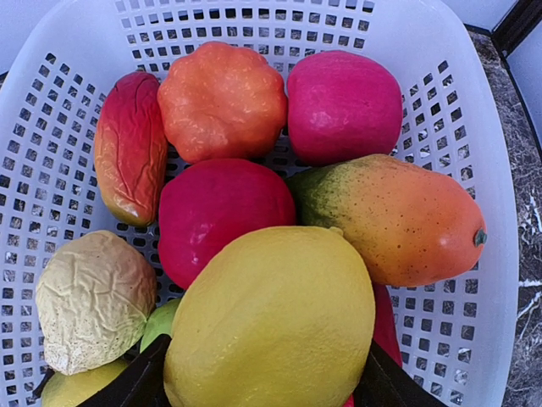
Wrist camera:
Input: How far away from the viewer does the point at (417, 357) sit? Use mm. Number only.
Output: 123
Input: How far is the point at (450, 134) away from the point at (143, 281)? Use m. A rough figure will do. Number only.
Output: 0.18
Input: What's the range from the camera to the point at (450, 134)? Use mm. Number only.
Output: 125
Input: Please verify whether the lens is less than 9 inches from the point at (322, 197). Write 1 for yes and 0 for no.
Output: 1
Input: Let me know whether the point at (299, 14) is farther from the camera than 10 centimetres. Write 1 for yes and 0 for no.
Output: 1
